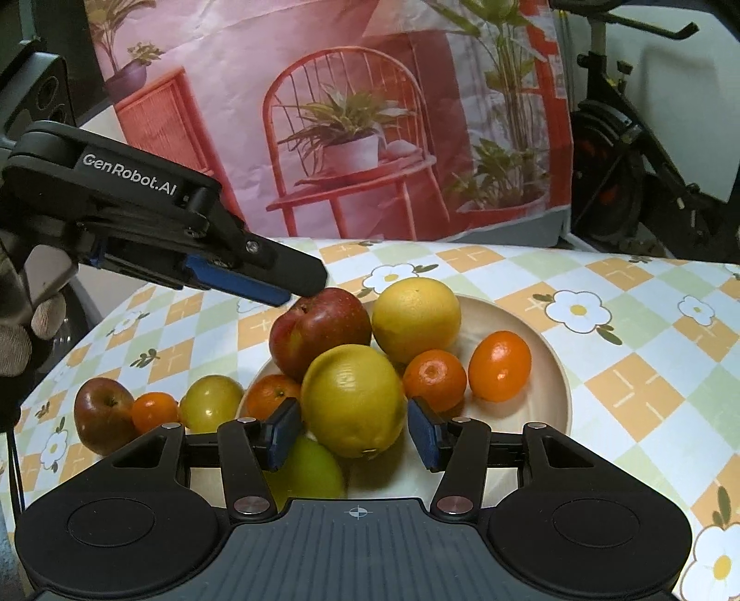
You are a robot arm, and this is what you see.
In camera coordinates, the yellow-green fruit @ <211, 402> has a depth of 0.201 m.
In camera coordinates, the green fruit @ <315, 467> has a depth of 0.142 m.
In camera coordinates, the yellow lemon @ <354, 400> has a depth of 0.150 m.
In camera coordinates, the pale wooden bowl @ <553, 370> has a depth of 0.167 m.
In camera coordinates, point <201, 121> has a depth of 0.655 m.
